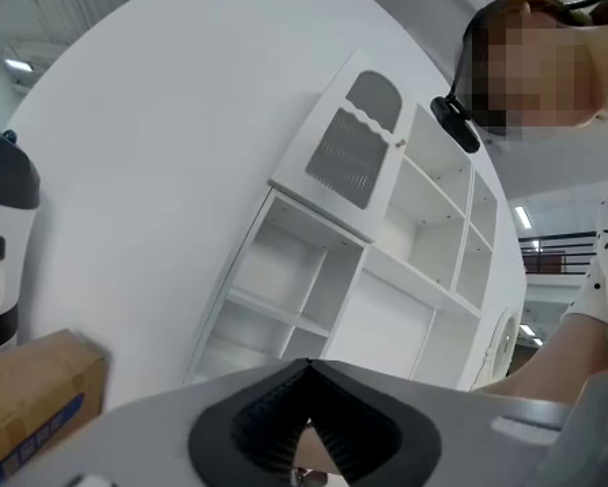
<question>Estimate the camera's range to the spot at pixel (147, 146). (Unit: cm) Round it.</question>
<answer>57</answer>
<question>How far is the spot at pixel (313, 211) from the spot at pixel (147, 146), in cm? Round it.</question>
<answer>62</answer>
<question>For this image, determine the depth of the spot at pixel (378, 283). (Unit: cm) Round it.</question>
<answer>81</answer>
<question>hey which is further back, the spot at pixel (222, 98) or the spot at pixel (313, 211)</question>
<answer>spot at pixel (222, 98)</answer>
<question>At what distance from the camera does the spot at pixel (256, 178) appear, in cm? Round it.</question>
<answer>66</answer>
<question>Given the spot at pixel (317, 143) and the spot at pixel (279, 119), return the one farther from the camera.</question>
<answer>spot at pixel (279, 119)</answer>
